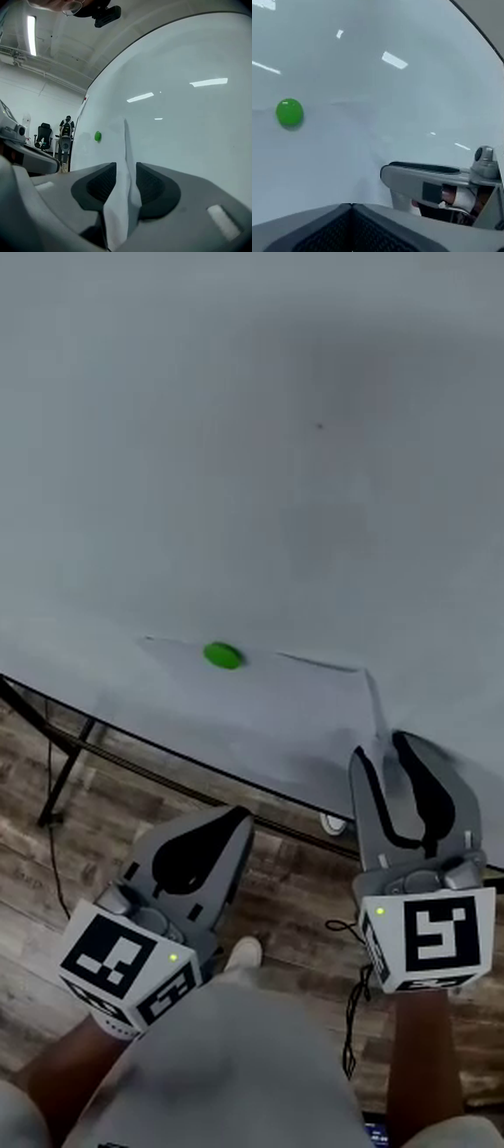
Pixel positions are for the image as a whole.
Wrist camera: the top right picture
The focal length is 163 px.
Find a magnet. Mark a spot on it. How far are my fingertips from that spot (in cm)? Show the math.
Where the fingertips would meet: at (368, 198), depth: about 11.0 cm
Magnet: at (289, 113), depth: about 17.6 cm
Forward = object depth - fingertip depth = 17.6 - 11.0 = 6.6 cm
Right of the fingertips: about -8.3 cm
Down from the fingertips: about -6.4 cm
Total distance = sqrt(forward^2 + right^2 + down^2) = sqrt(6.6^2 + (-8.3)^2 + (-6.4)^2) = 12.4 cm
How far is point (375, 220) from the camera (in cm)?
8.1
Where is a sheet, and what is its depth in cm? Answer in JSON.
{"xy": [315, 159], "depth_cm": 19.1}
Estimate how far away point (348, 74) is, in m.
0.216
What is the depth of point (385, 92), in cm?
23.9
